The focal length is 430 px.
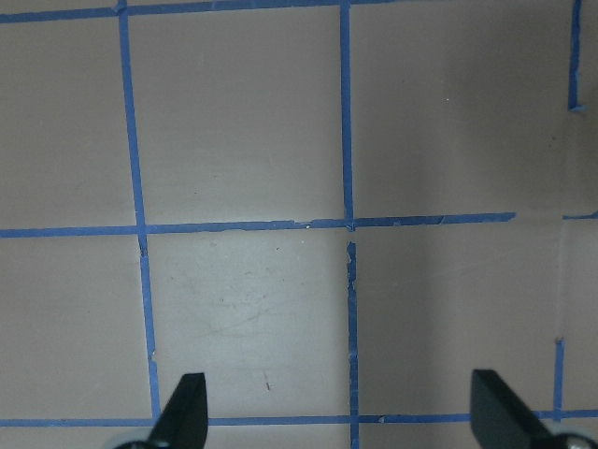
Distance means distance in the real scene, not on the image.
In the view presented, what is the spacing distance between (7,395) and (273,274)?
0.36 m

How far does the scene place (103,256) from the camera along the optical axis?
50.1 centimetres

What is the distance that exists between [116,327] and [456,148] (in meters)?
0.44

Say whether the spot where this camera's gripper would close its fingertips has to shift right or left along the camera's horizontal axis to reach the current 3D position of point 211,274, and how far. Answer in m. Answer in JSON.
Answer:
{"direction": "left", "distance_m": 0.116}

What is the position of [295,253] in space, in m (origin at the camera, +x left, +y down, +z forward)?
(0.007, 0.030, 0.494)

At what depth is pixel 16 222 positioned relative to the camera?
49.8 centimetres

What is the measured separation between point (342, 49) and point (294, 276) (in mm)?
254

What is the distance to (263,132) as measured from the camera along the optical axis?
0.48 meters

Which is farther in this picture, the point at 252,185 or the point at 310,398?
the point at 310,398

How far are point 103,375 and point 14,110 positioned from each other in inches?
12.65

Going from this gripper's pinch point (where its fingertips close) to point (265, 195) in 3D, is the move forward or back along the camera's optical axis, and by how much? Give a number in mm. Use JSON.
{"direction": "forward", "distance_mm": 326}

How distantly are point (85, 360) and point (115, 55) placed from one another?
355 millimetres

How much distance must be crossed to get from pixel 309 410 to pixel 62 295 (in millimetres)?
323

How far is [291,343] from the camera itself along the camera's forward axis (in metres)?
0.51

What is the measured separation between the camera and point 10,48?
0.47m

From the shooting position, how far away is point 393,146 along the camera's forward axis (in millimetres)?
475

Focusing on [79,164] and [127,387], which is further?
[127,387]

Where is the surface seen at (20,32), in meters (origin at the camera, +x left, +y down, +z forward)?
(0.307, -0.211, 0.469)

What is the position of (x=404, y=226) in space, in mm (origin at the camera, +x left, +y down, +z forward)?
(-115, 1, 487)

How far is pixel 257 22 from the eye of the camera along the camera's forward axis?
0.46m

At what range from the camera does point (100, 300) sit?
0.51m

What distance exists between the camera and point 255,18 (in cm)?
46.1

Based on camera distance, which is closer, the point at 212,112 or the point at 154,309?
the point at 212,112

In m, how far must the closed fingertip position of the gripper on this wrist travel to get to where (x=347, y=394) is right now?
0.39

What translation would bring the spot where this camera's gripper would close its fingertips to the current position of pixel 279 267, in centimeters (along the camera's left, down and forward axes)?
(3.7, -1.1, 33.7)
